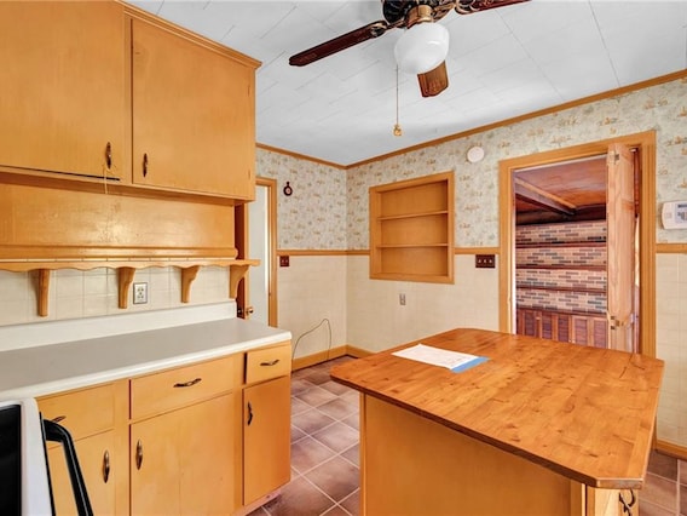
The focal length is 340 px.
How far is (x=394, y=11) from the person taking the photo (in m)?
1.47

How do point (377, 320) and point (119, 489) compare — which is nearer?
point (119, 489)

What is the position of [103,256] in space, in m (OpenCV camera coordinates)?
(-1.17, -0.01, 1.62)

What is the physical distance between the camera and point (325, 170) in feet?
13.6

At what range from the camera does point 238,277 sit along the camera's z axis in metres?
2.24

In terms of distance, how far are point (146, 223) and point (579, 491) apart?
211cm

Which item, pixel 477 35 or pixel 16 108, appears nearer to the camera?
pixel 16 108

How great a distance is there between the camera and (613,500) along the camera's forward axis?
114cm

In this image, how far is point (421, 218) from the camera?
3.82 meters

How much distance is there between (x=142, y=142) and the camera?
1626 millimetres

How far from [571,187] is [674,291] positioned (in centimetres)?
236

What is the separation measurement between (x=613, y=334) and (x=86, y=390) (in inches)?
110

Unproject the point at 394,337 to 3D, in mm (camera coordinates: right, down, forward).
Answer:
(570, 891, 3885)

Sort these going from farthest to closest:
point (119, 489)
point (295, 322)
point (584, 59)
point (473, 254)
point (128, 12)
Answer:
point (295, 322) → point (473, 254) → point (584, 59) → point (128, 12) → point (119, 489)

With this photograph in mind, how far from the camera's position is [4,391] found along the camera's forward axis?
1.03 metres

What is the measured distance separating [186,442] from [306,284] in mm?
2522

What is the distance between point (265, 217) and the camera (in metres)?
3.53

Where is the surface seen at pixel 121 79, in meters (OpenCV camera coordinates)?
(-1.03, -0.83, 1.54)

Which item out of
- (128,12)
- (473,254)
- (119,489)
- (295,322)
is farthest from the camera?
(295,322)

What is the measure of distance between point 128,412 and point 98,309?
69 centimetres

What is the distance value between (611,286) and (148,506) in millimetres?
2669

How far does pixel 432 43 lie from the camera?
1394 millimetres
